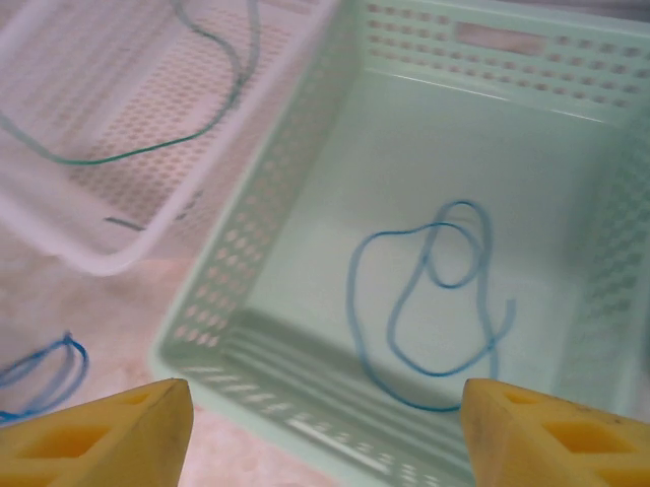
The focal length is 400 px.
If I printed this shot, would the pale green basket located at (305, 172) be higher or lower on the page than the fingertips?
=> higher
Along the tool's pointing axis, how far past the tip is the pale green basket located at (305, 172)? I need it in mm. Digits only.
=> 277
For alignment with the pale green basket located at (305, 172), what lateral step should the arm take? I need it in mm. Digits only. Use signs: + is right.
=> -17
